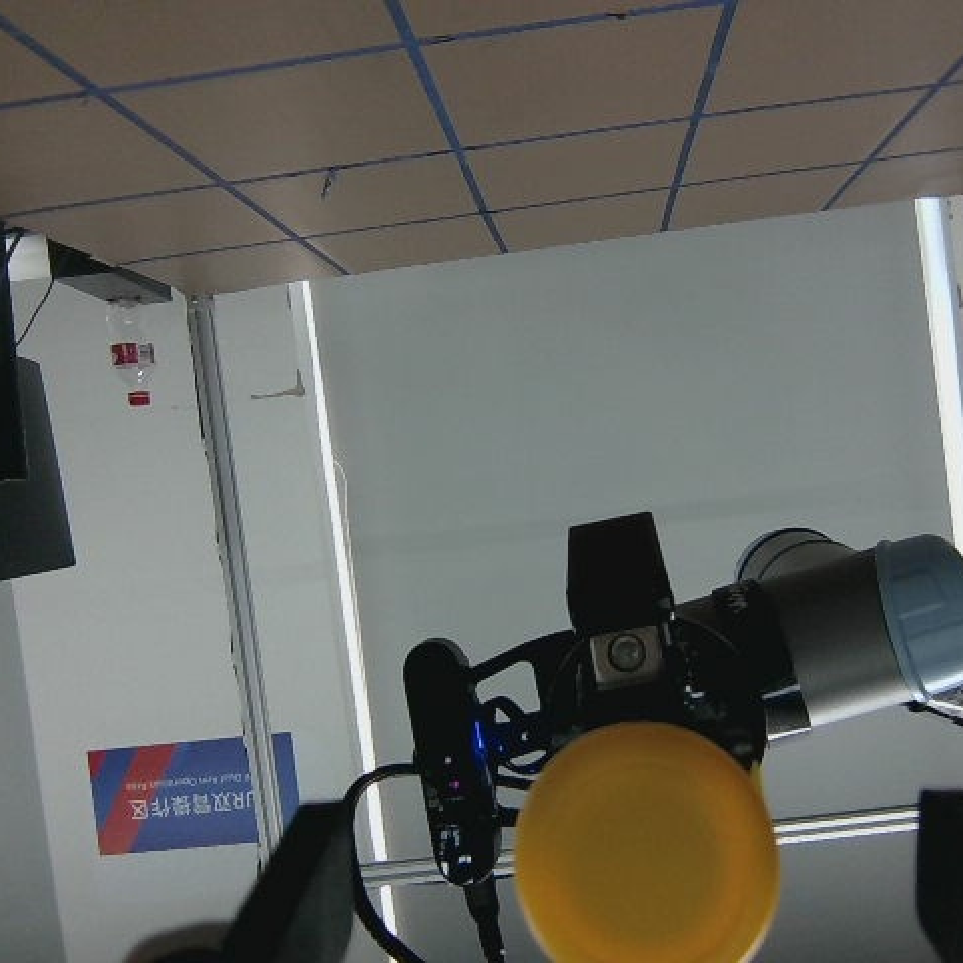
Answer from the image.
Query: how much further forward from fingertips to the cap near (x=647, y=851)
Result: Looks like 1.1 cm.
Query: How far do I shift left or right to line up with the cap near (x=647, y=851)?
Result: It comes to 0.4 cm to the right.
